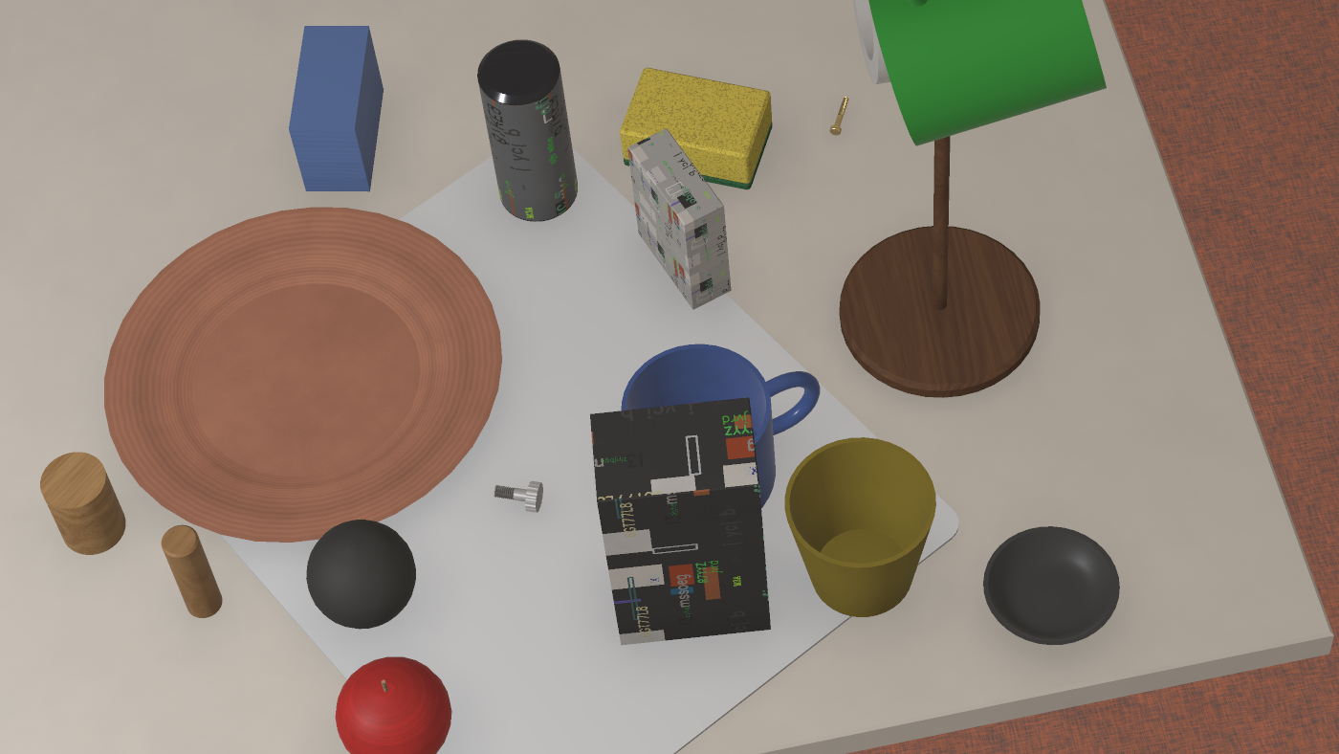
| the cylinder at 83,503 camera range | 1.85 meters |
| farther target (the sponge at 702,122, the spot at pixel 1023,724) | the spot at pixel 1023,724 |
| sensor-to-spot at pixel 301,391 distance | 1.95 meters |
